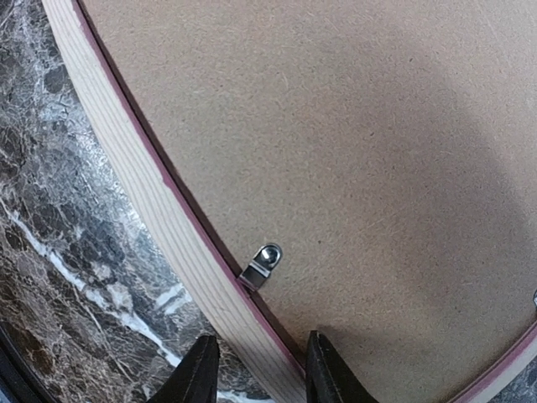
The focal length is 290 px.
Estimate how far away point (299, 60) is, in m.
0.096
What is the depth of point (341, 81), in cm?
9.5
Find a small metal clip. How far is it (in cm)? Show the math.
Location: (267, 258)
Edges: (246, 286), (276, 245)
Size in pixels = √((276 - 246)² + (286 - 245)²) = 51 px
Real size ≈ 1.8 cm
Depth = focal length × real size / size in pixels = 290 × 1.8 / 51 = 10.2 cm
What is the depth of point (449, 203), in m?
0.095
